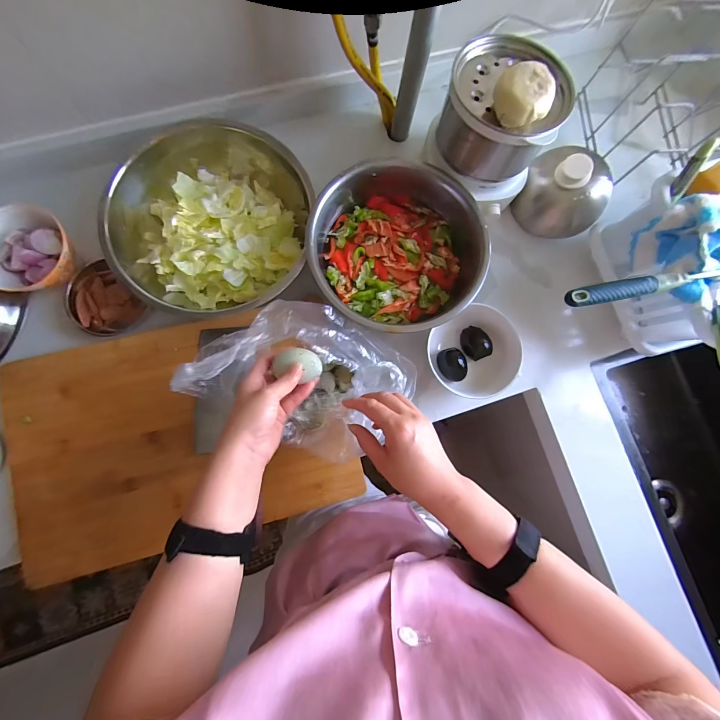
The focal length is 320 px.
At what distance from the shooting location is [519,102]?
37.8 cm

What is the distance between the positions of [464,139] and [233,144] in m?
0.448

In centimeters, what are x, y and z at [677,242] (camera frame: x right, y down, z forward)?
(39.9, -14.8, 40.7)

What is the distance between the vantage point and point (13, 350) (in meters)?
0.505

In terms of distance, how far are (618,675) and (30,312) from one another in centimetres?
81.1

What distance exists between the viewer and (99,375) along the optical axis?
18.74 inches

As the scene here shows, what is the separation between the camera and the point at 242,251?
502 millimetres

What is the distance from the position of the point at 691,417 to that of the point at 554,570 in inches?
32.59

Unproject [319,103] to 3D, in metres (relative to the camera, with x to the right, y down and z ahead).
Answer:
(-0.073, -0.462, 0.584)

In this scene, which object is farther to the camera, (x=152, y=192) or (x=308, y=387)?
(x=152, y=192)

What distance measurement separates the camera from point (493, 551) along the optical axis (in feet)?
0.989

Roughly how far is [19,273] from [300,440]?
481 millimetres

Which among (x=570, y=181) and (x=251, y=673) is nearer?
(x=251, y=673)

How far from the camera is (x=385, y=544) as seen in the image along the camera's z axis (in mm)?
360

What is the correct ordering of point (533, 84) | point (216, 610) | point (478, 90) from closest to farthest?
1. point (216, 610)
2. point (533, 84)
3. point (478, 90)

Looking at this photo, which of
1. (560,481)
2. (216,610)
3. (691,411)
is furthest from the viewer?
(691,411)

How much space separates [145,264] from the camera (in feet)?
1.677

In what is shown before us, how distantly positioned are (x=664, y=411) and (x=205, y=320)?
1118mm

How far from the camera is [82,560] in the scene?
1.464 ft

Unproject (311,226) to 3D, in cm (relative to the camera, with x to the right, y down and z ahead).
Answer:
(-6.9, -19.0, 46.4)

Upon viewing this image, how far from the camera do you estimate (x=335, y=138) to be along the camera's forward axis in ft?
2.013

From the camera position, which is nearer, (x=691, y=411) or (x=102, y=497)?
(x=102, y=497)

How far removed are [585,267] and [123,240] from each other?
0.745 meters
